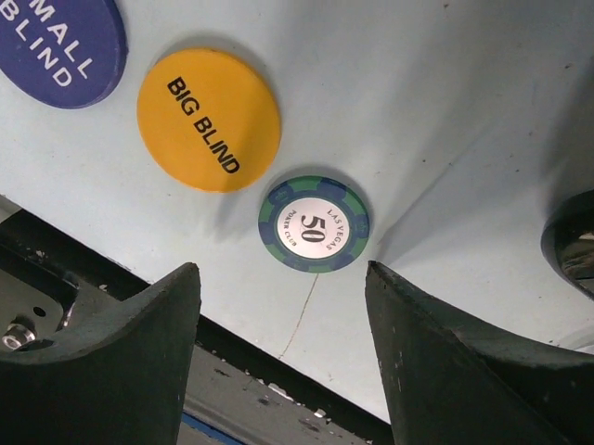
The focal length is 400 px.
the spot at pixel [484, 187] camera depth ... 130 millimetres
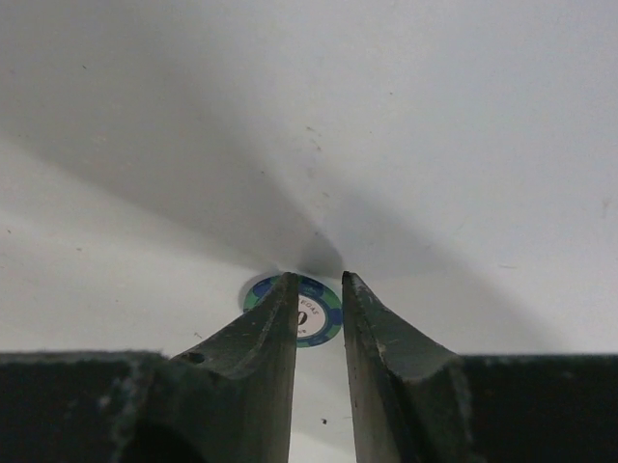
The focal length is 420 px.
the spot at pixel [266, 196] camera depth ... 136 millimetres
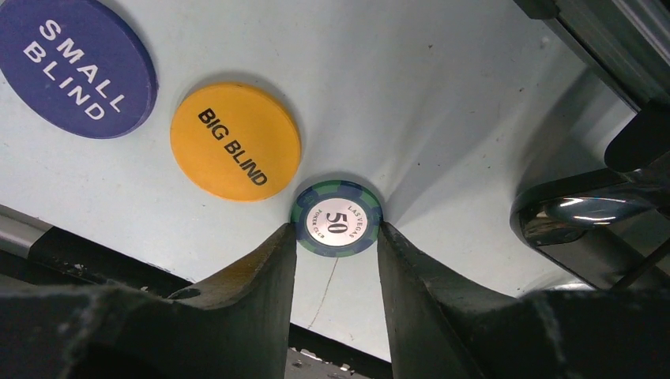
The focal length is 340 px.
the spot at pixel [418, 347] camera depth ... 71 millimetres
